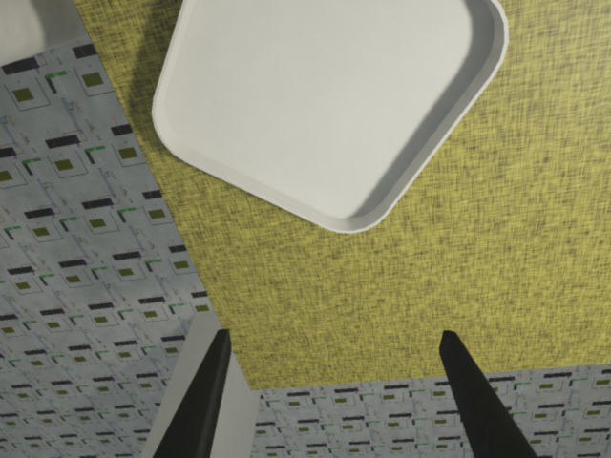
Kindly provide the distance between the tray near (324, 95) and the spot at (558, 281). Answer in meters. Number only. 0.38
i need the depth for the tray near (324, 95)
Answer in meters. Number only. 0.40
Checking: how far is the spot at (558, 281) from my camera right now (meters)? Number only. 0.51
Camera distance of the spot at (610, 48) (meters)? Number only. 0.36
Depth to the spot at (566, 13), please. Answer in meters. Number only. 0.35
